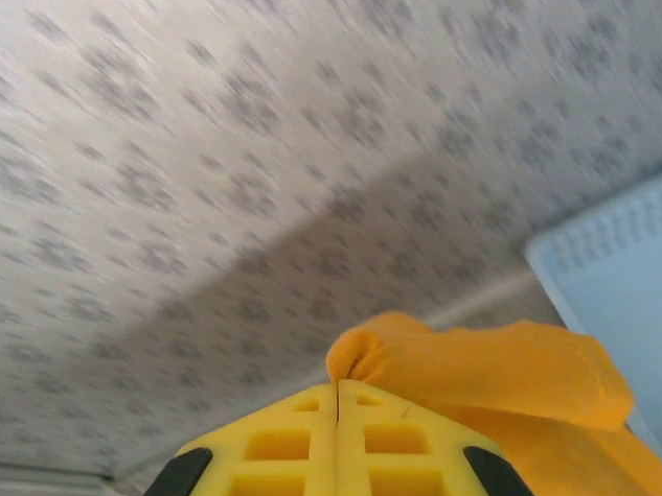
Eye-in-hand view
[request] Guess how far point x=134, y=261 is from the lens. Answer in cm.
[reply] 39.3 cm.
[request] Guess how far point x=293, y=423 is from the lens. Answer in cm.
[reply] 7.2 cm.
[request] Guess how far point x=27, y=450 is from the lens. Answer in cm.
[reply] 65.9 cm.
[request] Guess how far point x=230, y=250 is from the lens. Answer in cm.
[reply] 40.3 cm.
